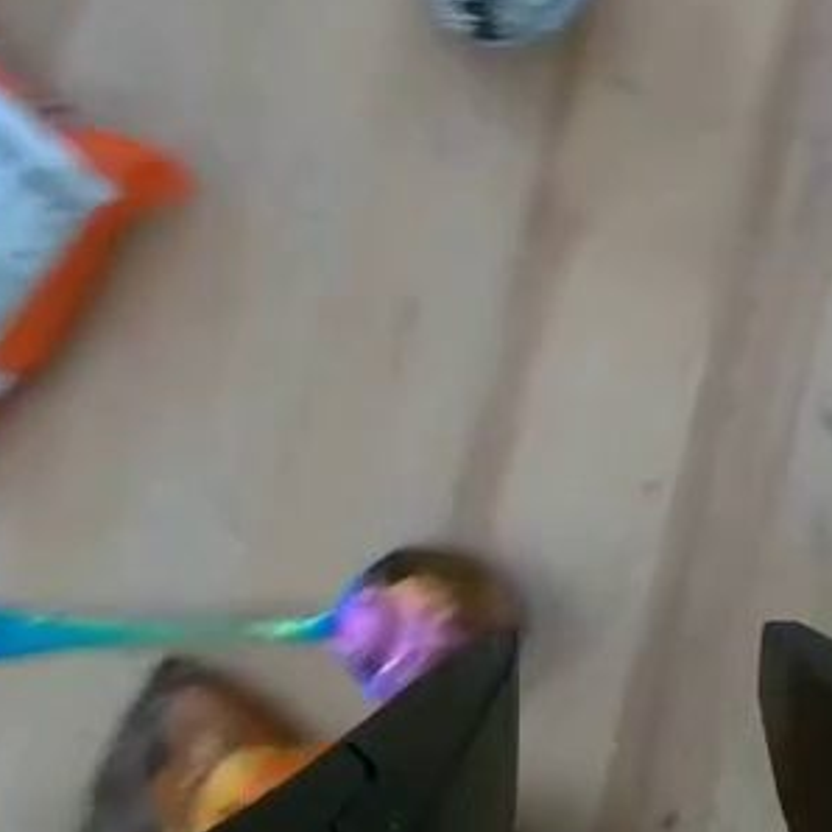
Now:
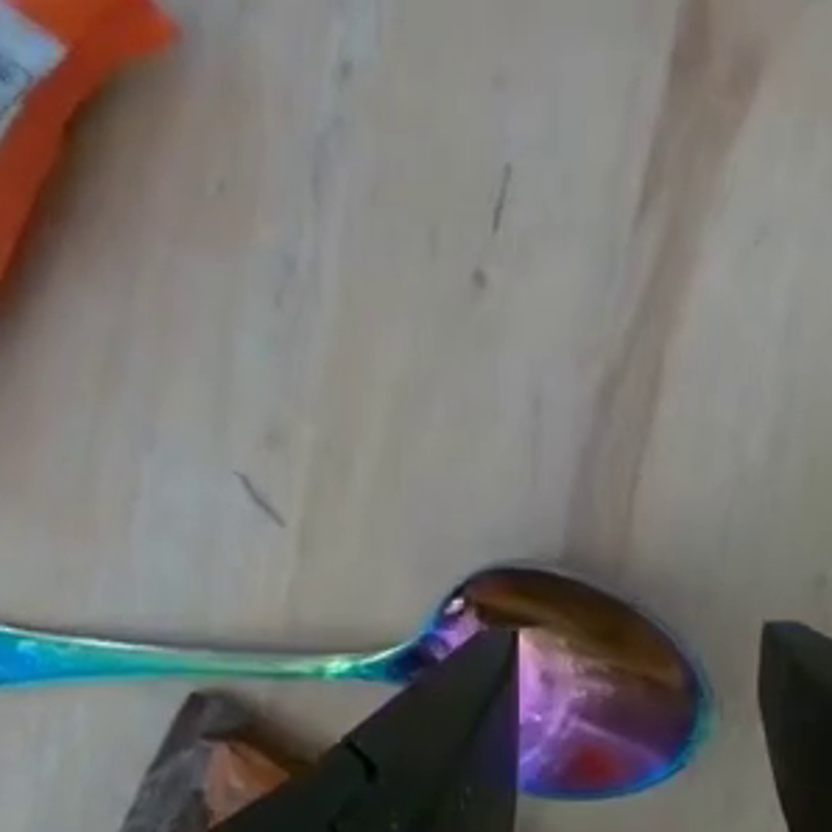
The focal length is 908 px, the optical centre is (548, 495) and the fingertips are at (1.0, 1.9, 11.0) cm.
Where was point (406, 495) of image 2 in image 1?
[333, 503]
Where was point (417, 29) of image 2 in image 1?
[358, 191]
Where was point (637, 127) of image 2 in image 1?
[503, 258]
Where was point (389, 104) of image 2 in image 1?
[337, 239]
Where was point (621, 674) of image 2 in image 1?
[477, 622]
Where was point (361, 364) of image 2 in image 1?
[305, 412]
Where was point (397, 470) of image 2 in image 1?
[328, 486]
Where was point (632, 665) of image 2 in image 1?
[488, 615]
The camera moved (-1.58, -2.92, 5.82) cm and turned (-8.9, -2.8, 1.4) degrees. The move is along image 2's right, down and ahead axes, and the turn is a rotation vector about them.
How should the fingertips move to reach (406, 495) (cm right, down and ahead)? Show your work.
In image 1: (333, 503)
Lens distortion: small
With the camera's turn undone = (333, 503) rotated by (8.9, 2.8, -1.4) degrees = (376, 366)
Shift in y = 366 - 495 = -129 px
Pixels from centre = 366 - 495 = -129 px
Depth = (focal length × move down - pixels from centre × move ahead) / shift = (908 × (-2.92) - (-129) × 5.82) / (-129) = (-2651.36 - (-750.78)) / (-129) = -1900.58 / (-129) = 14.7 cm
Right of the camera = (x - centre x) × depth / focal length = (406 - 548) × 14.7 / 908 = -2.3 cm
Down from the camera = (y - centre y) × depth / focal length = (495 - 495) × 14.7 / 908 = 0.0 cm
From the fingertips = (right, down, depth) - fingertips = (-2.3, 0.0, 14.7) - (1.0, 1.9, 11.0) = (-3.3, -1.9, 3.7) cm
Between the fingers? no
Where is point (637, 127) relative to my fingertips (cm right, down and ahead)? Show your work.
In image 1: (503, 258)
Lens distortion: small
With the camera's turn undone = (503, 258) rotated by (8.9, 2.8, -1.4) degrees = (538, 101)
Shift in x = 538 - 637 = -99 px
Pixels from centre = 538 - 548 = -10 px
Depth = (focal length × move right - pixels from centre × move ahead) / shift = (908 × (-1.58) - (-10) × 5.82) / (-99) = (-1434.64 - (-58.2)) / (-99) = -1376.44 / (-99) = 13.9 cm
Right of the camera = (x - centre x) × depth / focal length = (637 - 548) × 13.9 / 908 = 1.4 cm
Down from the camera = (y - centre y) × depth / focal length = (127 - 495) × 13.9 / 908 = -5.6 cm
From the fingertips = (right, down, depth) - fingertips = (1.4, -5.6, 13.9) - (1.0, 1.9, 11.0) = (0.4, -7.5, 2.9) cm
Between the fingers? no
